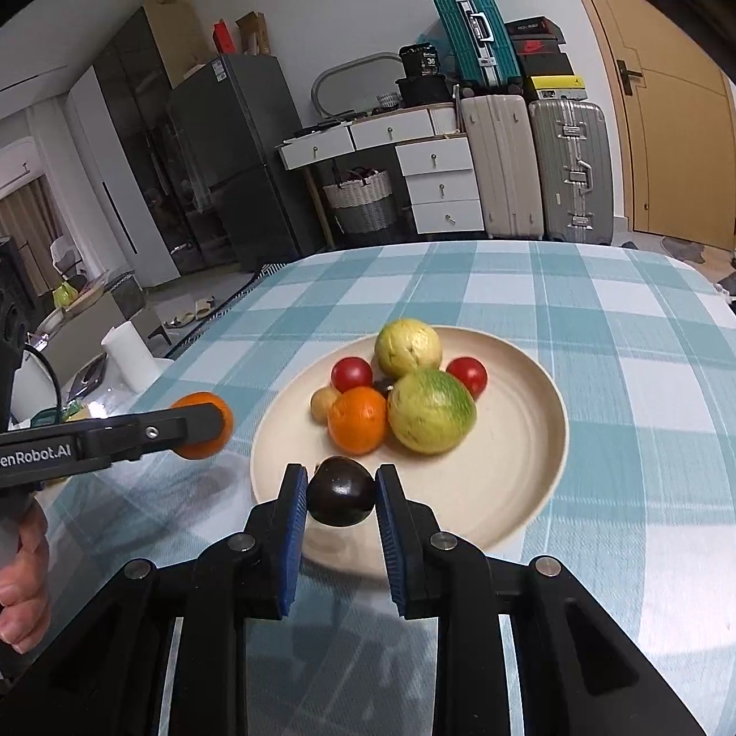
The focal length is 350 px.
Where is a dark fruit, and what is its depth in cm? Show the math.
Pixel: (341, 491)
Edges: (341, 457), (341, 526)
Size in the image = 526 - 457 = 69 px
Real size ≈ 2.6 cm
Depth = focal length · real size / size in the image = 350 · 2.6 / 69 = 13.2 cm
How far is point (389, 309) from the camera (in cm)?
38.3
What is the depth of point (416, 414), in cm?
19.1
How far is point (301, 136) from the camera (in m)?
1.68
